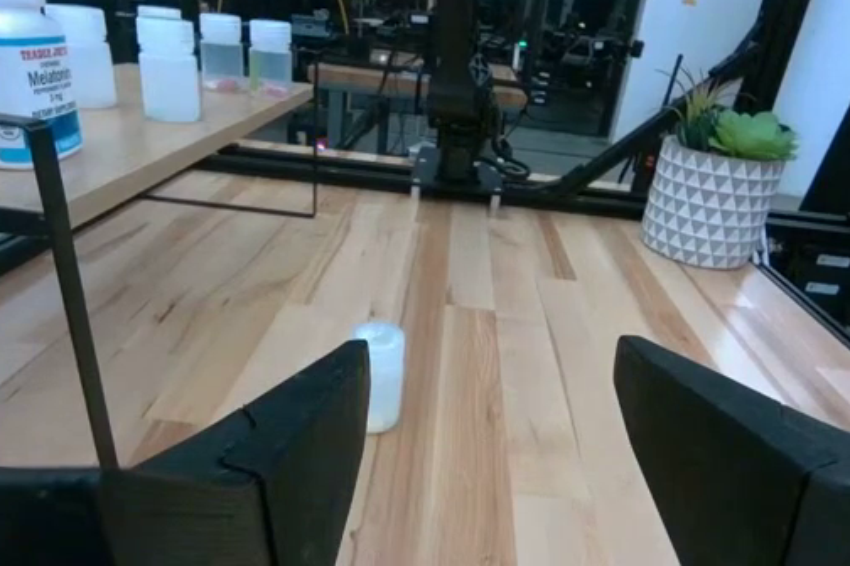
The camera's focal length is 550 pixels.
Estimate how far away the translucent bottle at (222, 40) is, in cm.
41.6
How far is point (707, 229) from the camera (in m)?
0.609
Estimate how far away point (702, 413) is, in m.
0.076
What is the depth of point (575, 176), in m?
0.747
